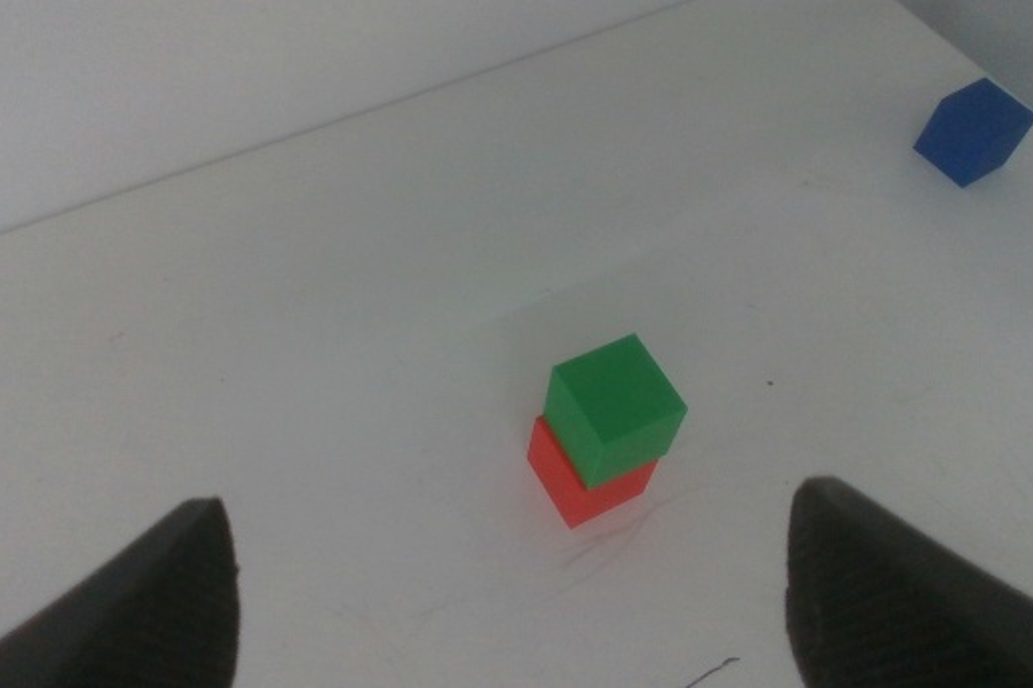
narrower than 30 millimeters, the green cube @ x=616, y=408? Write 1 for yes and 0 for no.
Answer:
0
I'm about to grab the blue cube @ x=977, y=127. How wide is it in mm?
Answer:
Best guess: 62 millimeters.
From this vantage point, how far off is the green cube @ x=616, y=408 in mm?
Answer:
About 437 millimeters from the camera.
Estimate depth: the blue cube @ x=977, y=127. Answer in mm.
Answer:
646 millimeters.
